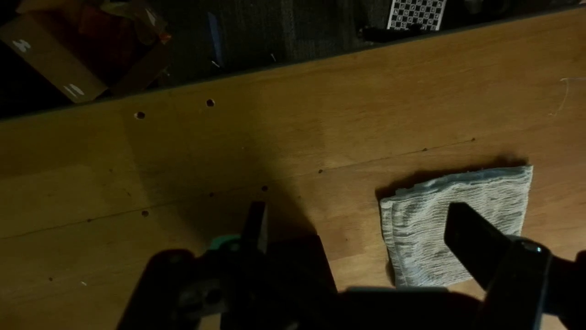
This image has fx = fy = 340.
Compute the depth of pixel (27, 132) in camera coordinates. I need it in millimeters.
Depth: 381mm.

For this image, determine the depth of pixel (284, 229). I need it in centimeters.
Around 48.1cm.

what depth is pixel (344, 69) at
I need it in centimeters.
39.6cm or so.

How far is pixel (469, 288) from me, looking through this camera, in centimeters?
I'd estimate 58.2cm.

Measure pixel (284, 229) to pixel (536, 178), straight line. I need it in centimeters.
About 38.1cm.

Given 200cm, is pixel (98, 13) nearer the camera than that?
yes

